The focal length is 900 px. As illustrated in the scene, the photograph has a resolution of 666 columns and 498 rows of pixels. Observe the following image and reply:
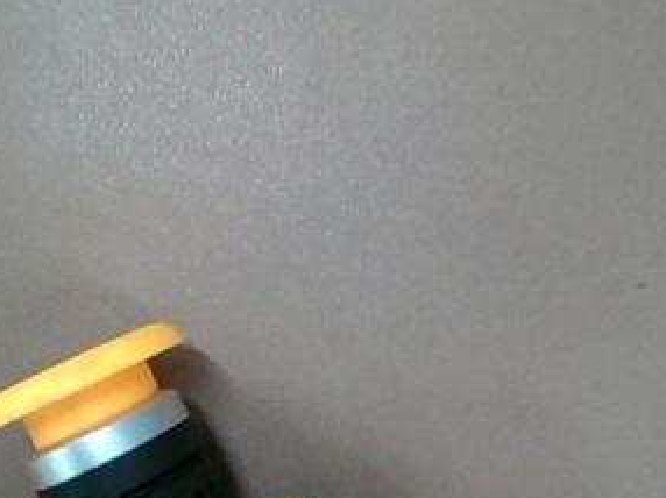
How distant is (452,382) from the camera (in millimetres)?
175

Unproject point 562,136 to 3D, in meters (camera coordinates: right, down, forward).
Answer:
(0.045, -0.022, 0.178)

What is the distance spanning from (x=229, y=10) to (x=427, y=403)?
87 mm

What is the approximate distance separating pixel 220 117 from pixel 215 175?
1.2 cm

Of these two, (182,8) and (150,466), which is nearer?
(150,466)

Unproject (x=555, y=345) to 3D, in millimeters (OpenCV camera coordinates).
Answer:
(43, 19, 175)

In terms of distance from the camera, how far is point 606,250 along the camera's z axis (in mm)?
176

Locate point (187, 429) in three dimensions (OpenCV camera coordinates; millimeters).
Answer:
(-25, 31, 155)

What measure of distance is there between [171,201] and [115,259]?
0.052ft

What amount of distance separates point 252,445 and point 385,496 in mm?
28

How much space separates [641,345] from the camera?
6.86 inches

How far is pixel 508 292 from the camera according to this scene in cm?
17.6

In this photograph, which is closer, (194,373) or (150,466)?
(150,466)

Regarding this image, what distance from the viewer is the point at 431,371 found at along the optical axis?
0.175m

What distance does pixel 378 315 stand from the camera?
17.6 centimetres

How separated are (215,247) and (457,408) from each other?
5.7cm

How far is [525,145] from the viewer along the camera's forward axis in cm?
17.8

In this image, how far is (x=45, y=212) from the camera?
17.9cm

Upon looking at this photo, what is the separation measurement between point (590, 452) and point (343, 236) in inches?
2.51

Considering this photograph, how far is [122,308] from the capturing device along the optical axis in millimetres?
178
